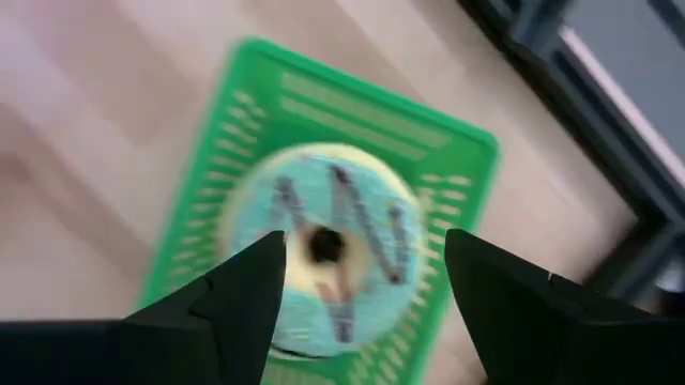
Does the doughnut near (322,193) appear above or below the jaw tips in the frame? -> The doughnut near (322,193) appears above the jaw tips in the frame.
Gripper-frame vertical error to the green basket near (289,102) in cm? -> 4.0 cm up in the tool frame.
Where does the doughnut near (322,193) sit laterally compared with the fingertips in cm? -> Roughly 1.7 cm to the left for the doughnut near (322,193).
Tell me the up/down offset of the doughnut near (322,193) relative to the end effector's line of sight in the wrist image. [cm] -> Target offset 0.8 cm up.
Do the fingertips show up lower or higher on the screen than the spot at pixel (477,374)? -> The fingertips are higher in the photo.
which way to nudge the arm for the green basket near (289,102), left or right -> Left!
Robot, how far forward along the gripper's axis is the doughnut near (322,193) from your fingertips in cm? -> Close to 2.9 cm.
